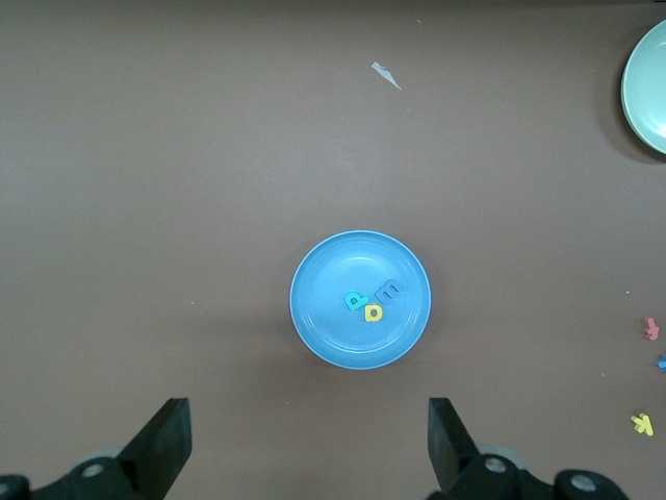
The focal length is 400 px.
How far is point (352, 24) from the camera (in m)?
0.562
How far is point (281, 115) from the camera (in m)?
0.569
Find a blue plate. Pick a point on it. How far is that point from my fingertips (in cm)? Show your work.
Where the fingertips would meet: pixel (310, 407), depth ~ 16.4 cm
Blue plate: pixel (359, 297), depth ~ 57.9 cm
Ahead = object depth - fingertip depth = 57.9 - 16.4 = 41.5 cm
Right of the fingertips ~ 4.4 cm
Down from the fingertips ~ -0.1 cm
Total distance = sqrt(ahead**2 + right**2 + down**2) = sqrt(41.5**2 + 4.4**2 + (-0.1)**2) = 41.7 cm
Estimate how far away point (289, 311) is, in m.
0.588
